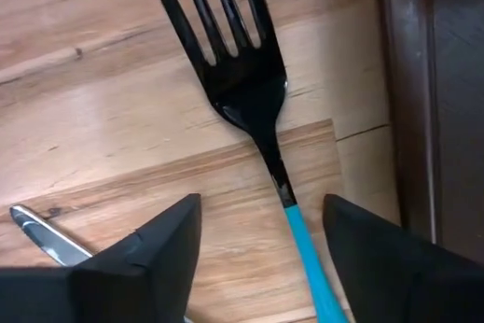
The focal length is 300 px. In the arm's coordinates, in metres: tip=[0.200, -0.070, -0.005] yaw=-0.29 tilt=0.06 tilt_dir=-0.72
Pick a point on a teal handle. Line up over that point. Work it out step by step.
Teal handle: pixel (306, 250)
Where the gripper would land: (266, 206)
Error right in the picture ≈ 0.016 m
Error up in the picture ≈ -0.017 m
Picture right, in the arm's axes = (cos(yaw), sin(yaw)) = (cos(-0.29), sin(-0.29)) = (0.958, -0.286)
Picture up, in the arm's axes = (-sin(yaw), cos(yaw)) = (0.286, 0.958)
Move = error right × picture right + error up × picture up = 0.016 × (0.958, -0.286) + (-0.017) × (0.286, 0.958) = (0.010, -0.021) m
Goal = tip + move = (0.200, -0.070) + (0.010, -0.021) = (0.210, -0.091) m
Distance to move = √(0.010² + (-0.021)²) = 0.023 m
Already lined up (within 0.02 m)? 0.023 ≥ 0.02, so no
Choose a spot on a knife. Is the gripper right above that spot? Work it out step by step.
Knife: pixel (45, 234)
Where the gripper would land: (266, 206)
Error right in the picture ≈ -0.085 m
Error up in the picture ≈ -0.013 m
Picture right, in the arm's axes = (cos(yaw), sin(yaw)) = (cos(-0.29), sin(-0.29)) = (0.958, -0.286)
Picture up, in the arm's axes = (-sin(yaw), cos(yaw)) = (0.286, 0.958)
Move = error right × picture right + error up × picture up = -0.085 × (0.958, -0.286) + (-0.013) × (0.286, 0.958) = (-0.085, 0.012) m
Goal = tip + move = (0.200, -0.070) + (-0.085, 0.012) = (0.115, -0.058) m
Distance to move = √((-0.085)² + 0.012²) = 0.086 m
Lined up (within 0.02 m)? 0.086 ≥ 0.02, so no
